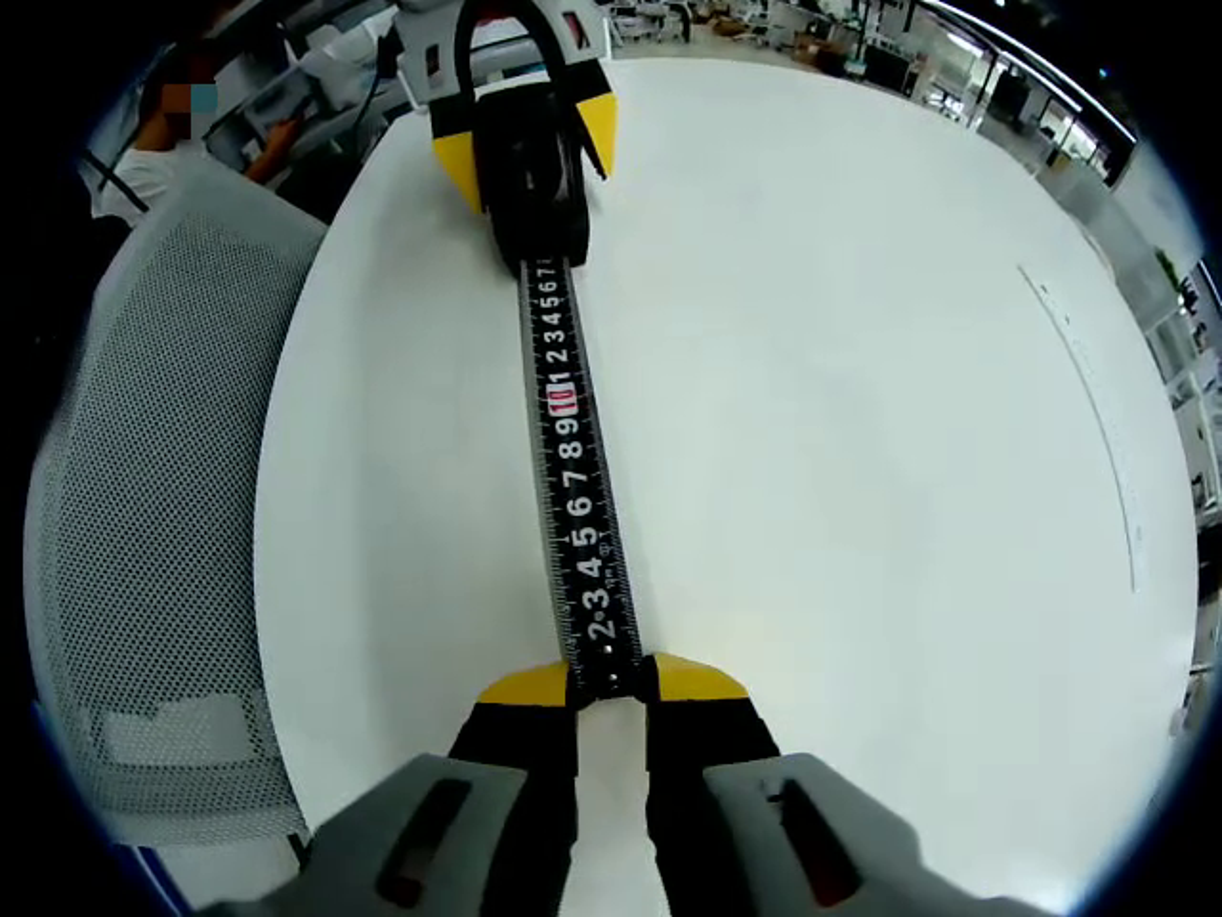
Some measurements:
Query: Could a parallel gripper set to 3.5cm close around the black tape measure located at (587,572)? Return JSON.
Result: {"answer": true}
